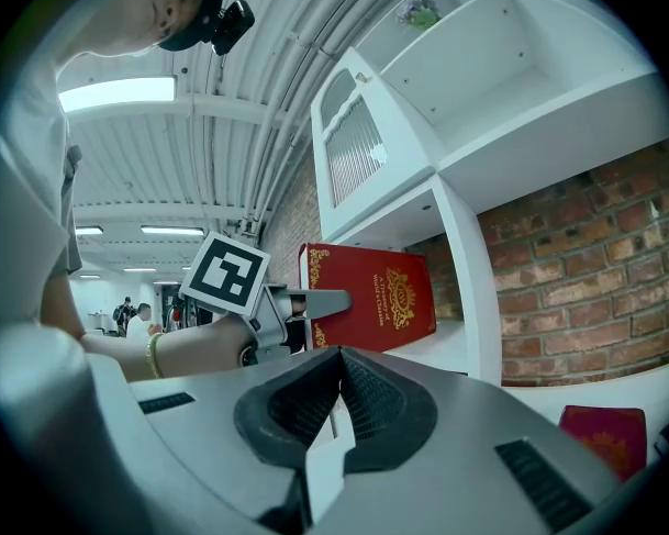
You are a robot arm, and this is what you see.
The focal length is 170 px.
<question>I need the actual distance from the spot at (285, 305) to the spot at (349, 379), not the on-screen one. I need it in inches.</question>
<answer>4.0 inches</answer>
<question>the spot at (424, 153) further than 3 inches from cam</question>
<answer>yes</answer>
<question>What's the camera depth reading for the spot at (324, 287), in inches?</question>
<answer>8.7 inches</answer>
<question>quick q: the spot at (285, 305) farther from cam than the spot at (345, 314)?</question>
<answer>no</answer>
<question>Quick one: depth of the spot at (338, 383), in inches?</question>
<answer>3.9 inches</answer>
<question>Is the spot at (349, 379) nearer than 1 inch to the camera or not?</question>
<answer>no</answer>
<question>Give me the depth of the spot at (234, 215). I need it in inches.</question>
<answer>106.8 inches</answer>
